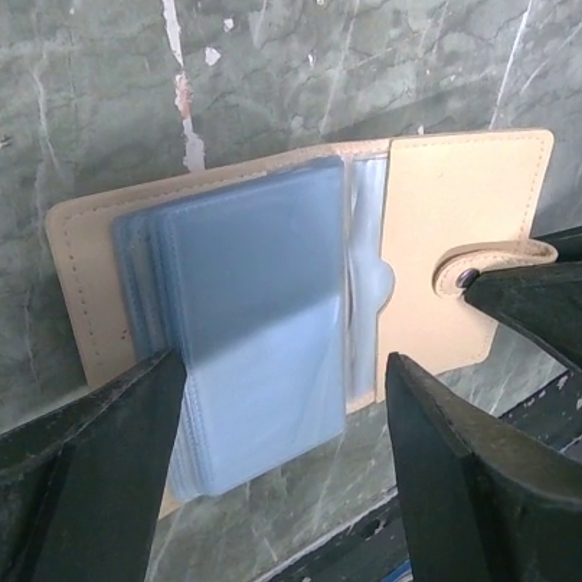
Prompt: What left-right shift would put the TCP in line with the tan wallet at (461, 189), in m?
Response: Right: 0.050 meters.

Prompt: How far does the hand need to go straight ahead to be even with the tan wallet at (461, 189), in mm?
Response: 67 millimeters.

